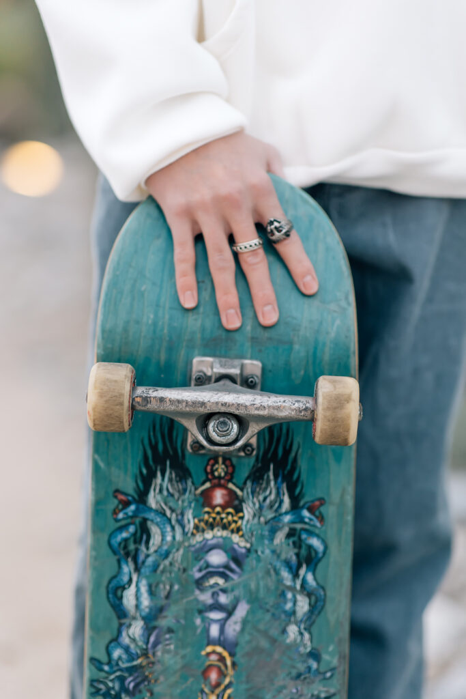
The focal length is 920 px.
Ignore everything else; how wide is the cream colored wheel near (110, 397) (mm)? 33 mm
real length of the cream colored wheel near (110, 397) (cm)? 5.1 cm
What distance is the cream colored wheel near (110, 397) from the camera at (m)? 0.689 m
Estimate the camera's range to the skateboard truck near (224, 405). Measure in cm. 69.7 cm
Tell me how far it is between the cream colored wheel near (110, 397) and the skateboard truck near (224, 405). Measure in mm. 85 mm
